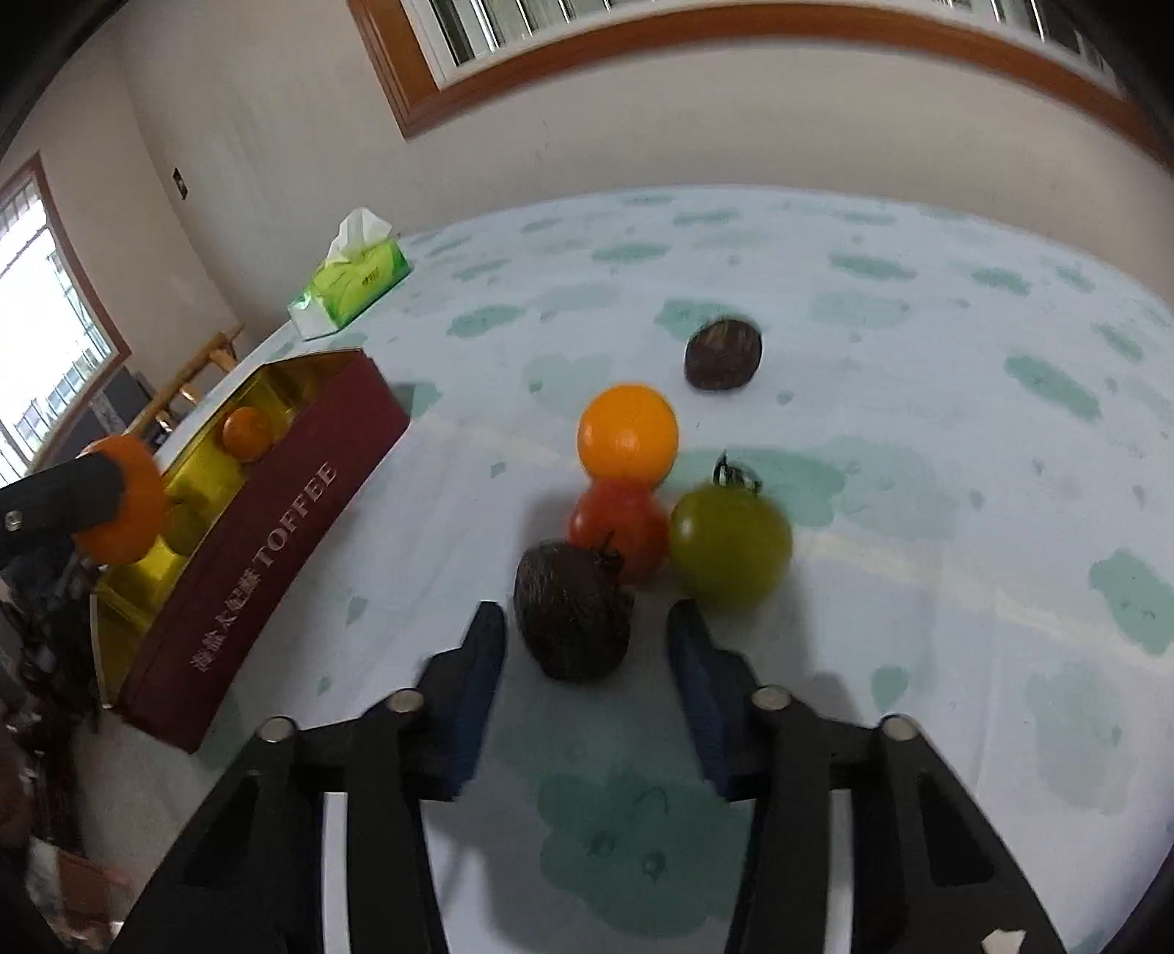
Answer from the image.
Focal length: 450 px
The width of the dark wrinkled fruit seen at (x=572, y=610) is 3.0 centimeters.
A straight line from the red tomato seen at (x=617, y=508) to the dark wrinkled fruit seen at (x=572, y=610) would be 3.5 centimeters long.
